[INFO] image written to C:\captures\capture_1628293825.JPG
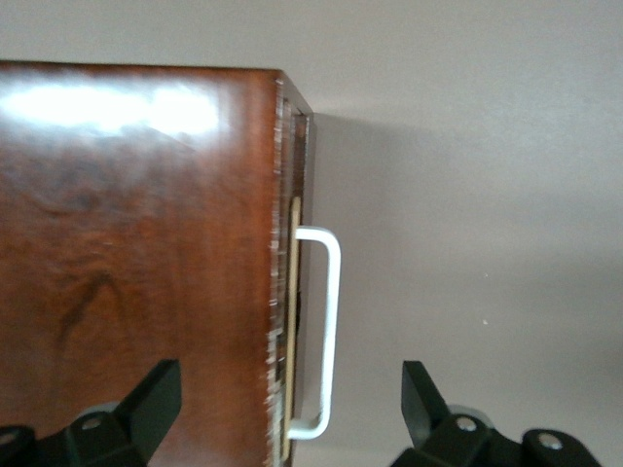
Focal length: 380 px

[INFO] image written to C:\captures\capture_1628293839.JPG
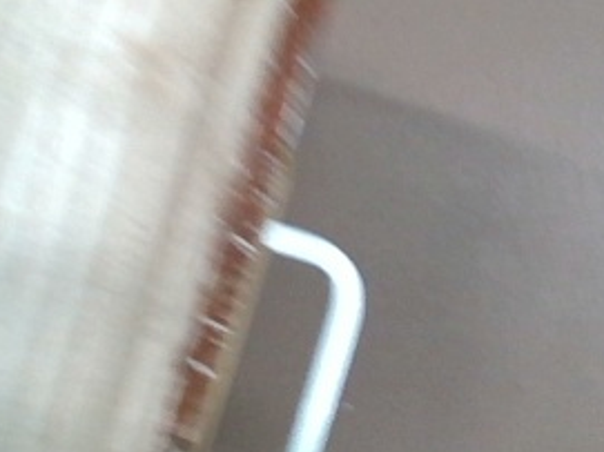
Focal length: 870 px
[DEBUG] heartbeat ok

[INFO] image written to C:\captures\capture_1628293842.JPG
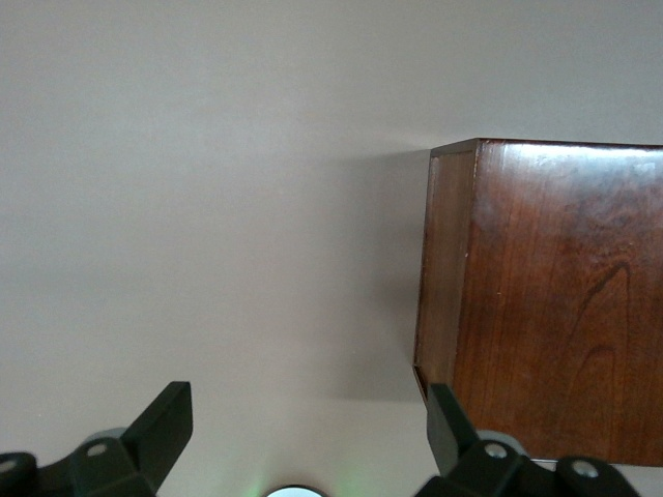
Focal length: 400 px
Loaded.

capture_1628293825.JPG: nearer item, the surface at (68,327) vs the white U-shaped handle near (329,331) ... The surface at (68,327).
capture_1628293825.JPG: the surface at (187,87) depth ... 7 inches.
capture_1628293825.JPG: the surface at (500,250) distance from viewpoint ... 16 inches.
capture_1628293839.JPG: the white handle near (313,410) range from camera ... 15 inches.
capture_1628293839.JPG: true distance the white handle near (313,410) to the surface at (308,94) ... 6 inches.
